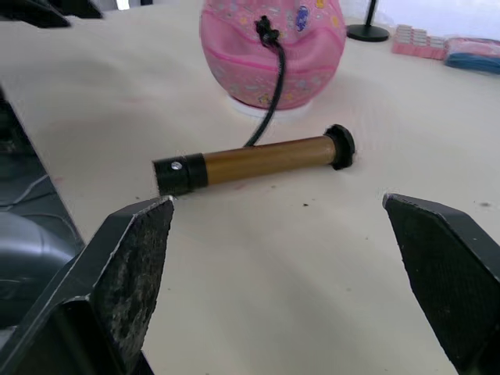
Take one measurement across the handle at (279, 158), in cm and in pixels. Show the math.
Actual size ~ 18.8 cm
Endpoints: (157, 183), (353, 144)
Apparent size = sqrt((353 - 157)**2 + (183 - 144)**2) = 200 px
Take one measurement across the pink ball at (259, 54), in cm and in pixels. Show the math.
Actual size ~ 15.4 cm
Endpoints: (205, 54), (341, 54)
Apparent size = 341 - 205 = 136 px
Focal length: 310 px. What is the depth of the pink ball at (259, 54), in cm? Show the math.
Depth = focal length * actual size / apparent size = 310 * 15.4 / 136 = 35.1 cm
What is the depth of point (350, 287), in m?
0.210
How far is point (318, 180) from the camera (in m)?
0.299
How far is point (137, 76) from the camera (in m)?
0.472
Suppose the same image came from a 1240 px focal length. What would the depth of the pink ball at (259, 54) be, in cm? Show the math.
Depth = focal length * actual size / apparent size = 1240 * 15.4 / 136 = 140.4 cm
